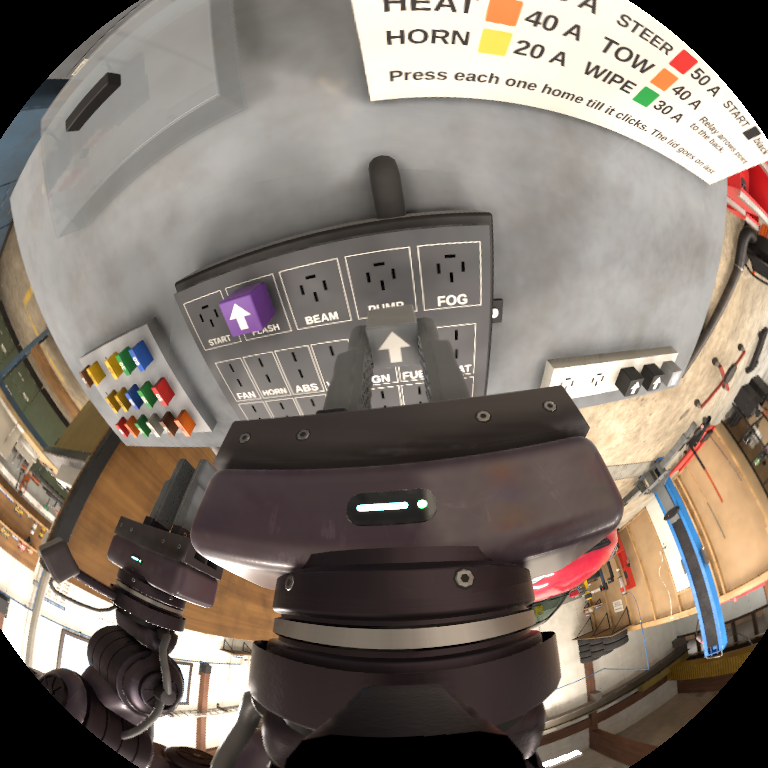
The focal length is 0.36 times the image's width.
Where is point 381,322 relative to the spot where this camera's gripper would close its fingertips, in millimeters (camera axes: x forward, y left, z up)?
(-19, 7, 4)

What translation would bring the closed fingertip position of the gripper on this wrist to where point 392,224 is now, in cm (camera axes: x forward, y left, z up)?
(-0.1, 0.0, 7.7)

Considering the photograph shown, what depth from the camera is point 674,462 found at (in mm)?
2284

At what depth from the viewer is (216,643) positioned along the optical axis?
3.35m

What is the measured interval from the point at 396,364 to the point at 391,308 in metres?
0.03

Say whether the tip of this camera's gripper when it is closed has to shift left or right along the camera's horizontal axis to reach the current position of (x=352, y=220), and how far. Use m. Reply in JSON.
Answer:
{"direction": "left", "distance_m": 0.031}

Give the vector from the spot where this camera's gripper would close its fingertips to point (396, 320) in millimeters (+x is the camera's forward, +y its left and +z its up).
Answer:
(-20, -1, 5)

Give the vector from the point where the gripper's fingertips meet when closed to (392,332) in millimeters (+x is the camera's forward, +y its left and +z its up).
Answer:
(-21, 2, -2)

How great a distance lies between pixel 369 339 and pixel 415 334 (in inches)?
0.96

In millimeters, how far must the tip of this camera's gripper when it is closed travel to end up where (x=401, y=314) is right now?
18

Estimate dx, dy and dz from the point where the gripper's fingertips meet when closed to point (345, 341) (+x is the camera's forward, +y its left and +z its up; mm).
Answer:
(42, 35, 3)

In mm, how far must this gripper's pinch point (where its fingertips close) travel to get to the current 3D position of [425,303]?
42

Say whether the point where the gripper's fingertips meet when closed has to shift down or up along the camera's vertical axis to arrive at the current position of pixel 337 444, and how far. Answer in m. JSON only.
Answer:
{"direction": "down", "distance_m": 0.045}

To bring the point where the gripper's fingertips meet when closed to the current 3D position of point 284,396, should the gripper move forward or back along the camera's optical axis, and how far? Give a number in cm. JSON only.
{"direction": "forward", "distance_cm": 7.7}

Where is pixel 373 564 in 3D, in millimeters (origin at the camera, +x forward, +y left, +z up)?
(40, 2, -31)

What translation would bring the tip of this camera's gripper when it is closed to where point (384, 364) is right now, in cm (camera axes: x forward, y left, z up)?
(-0.8, 0.6, -1.8)

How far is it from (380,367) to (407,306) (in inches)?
1.53

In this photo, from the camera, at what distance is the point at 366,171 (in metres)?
0.17

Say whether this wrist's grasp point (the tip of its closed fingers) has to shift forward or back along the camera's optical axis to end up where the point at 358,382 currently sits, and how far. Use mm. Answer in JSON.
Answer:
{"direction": "back", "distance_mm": 48}

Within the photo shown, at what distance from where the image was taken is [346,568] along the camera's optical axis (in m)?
0.04
